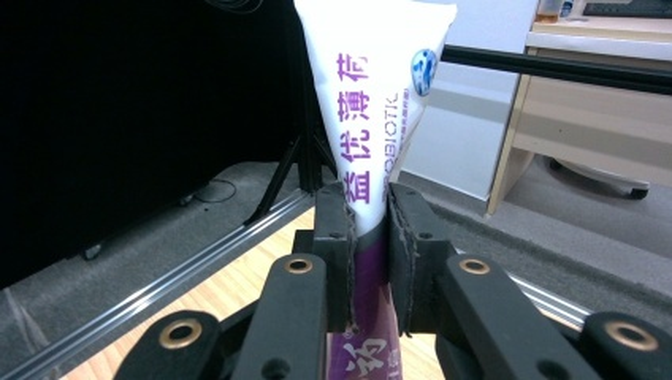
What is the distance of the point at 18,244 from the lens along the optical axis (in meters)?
1.142

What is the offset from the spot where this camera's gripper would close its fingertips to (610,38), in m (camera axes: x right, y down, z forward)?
(0.764, -0.430, 0.846)

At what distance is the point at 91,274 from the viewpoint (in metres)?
1.301

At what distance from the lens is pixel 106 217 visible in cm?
134.4

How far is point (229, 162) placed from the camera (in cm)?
171.7

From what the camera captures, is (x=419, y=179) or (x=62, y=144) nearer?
(x=62, y=144)

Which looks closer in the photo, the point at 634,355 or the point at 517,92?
the point at 634,355

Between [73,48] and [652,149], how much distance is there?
1771 mm

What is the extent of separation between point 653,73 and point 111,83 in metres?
1.500

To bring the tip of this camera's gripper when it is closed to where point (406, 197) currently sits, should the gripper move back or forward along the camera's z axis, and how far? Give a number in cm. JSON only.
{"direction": "back", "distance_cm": 1.8}

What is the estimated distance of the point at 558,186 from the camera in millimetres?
1612

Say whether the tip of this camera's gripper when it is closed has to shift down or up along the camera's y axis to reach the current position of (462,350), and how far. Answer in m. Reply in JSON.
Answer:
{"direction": "down", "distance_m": 0.025}

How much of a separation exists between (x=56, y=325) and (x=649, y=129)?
76.62 inches

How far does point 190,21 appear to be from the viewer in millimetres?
1288

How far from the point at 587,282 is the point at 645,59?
706 mm

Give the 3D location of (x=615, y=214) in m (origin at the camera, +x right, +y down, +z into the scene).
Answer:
(1.171, 0.104, 1.427)

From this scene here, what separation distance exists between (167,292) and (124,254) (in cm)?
40.5

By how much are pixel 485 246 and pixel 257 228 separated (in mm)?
899

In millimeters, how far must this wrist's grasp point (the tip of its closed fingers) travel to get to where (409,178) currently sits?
1573

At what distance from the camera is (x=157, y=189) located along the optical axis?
1471 mm

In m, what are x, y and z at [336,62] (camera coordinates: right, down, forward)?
(0.000, -0.031, 0.083)

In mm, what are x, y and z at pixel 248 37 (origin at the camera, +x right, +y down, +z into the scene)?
(-380, -665, 1495)

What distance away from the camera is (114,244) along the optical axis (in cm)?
144.2

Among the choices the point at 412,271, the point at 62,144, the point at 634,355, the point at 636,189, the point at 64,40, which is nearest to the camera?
the point at 634,355

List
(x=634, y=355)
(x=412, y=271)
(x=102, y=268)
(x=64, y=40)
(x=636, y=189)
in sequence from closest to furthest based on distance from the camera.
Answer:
(x=634, y=355) → (x=412, y=271) → (x=64, y=40) → (x=102, y=268) → (x=636, y=189)

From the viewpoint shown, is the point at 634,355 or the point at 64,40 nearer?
the point at 634,355

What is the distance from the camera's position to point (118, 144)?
1264 millimetres
